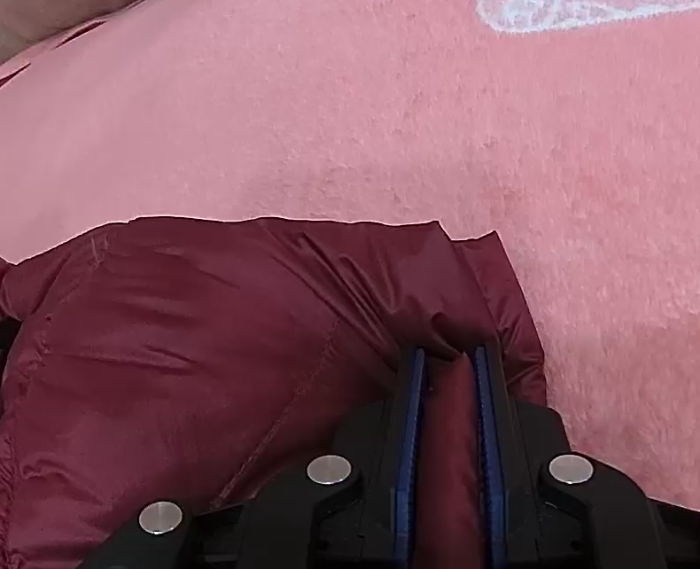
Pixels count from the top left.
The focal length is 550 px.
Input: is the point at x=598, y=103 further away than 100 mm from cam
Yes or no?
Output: Yes
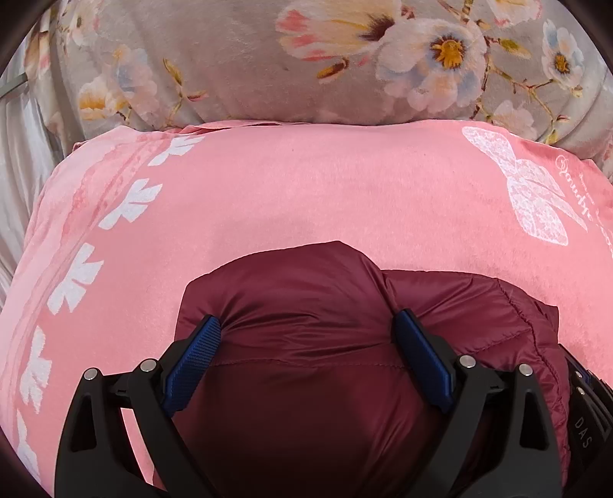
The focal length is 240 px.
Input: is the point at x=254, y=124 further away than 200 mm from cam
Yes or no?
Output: Yes
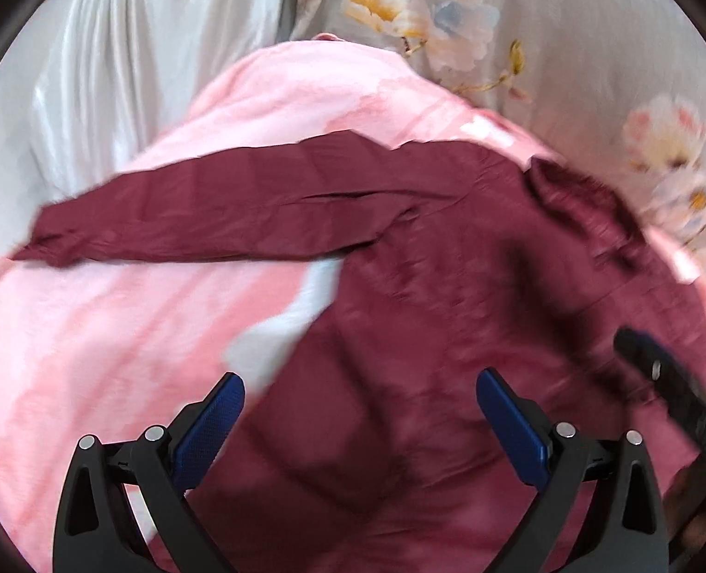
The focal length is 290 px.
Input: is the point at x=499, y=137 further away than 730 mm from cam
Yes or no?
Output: No
